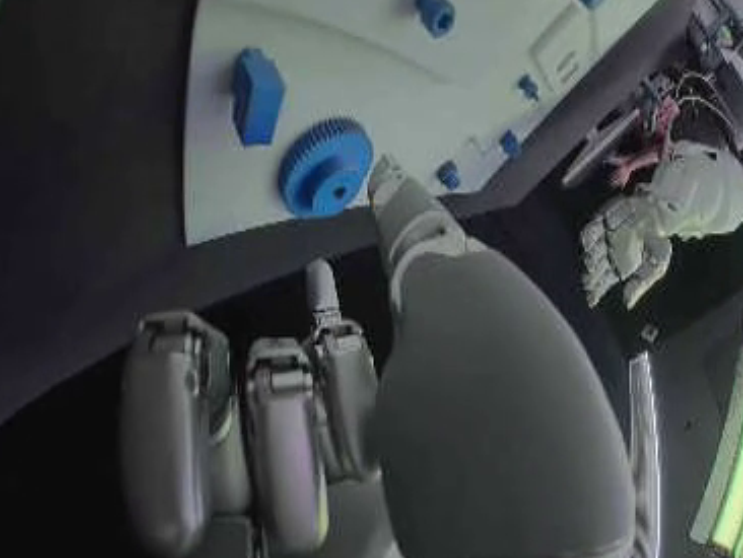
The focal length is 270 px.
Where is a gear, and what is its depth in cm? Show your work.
Location: (327, 163)
Edge pixels: (286, 208), (365, 130)
Size in the image = sqrt((365 - 286)^2 + (208 - 130)^2) = 111 px
Physical size ≈ 5.9 cm
Depth = focal length * physical size / size in the image = 270 * 5.9 / 111 = 14.4 cm
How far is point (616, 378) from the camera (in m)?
1.56
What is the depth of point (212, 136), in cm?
9.3
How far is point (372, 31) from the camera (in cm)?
9.0
